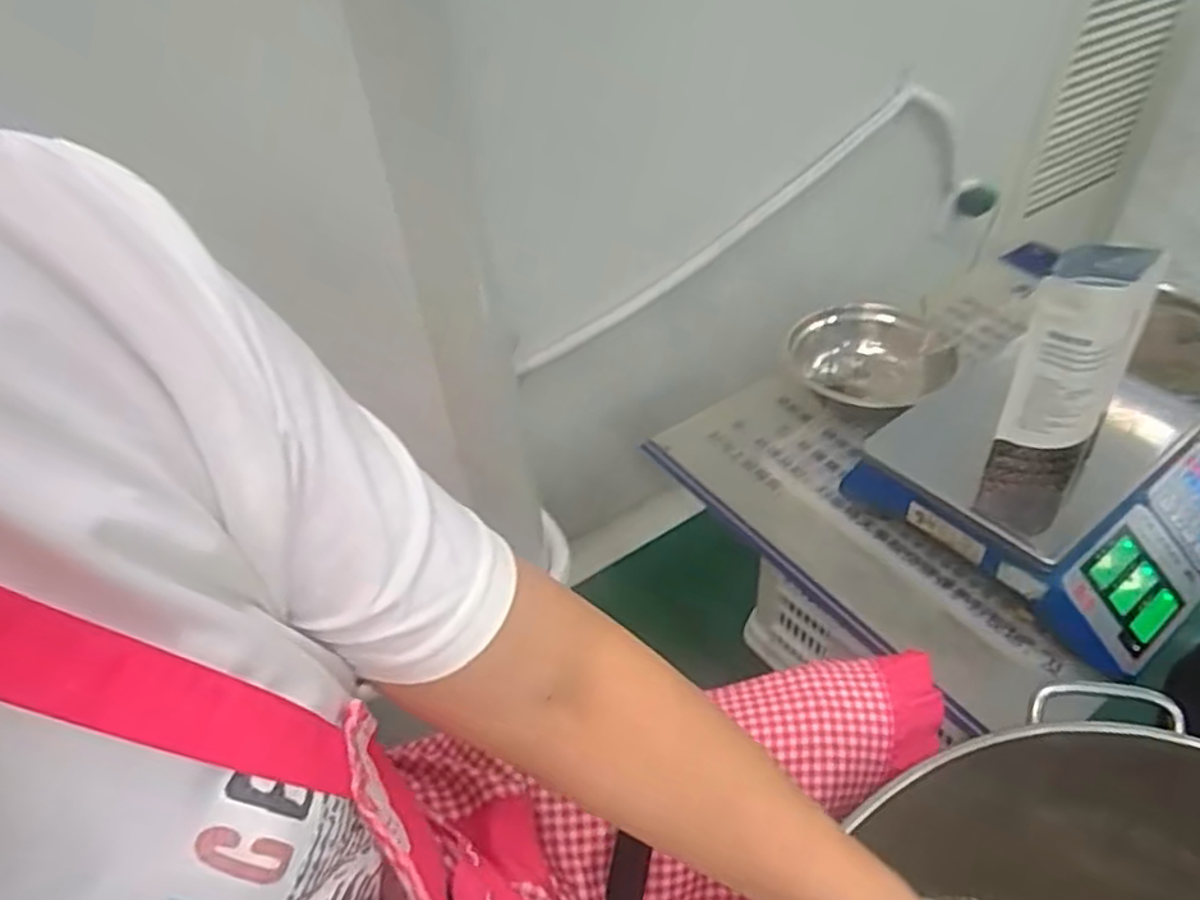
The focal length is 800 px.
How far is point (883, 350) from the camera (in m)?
0.988
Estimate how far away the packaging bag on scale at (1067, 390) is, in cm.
70.2
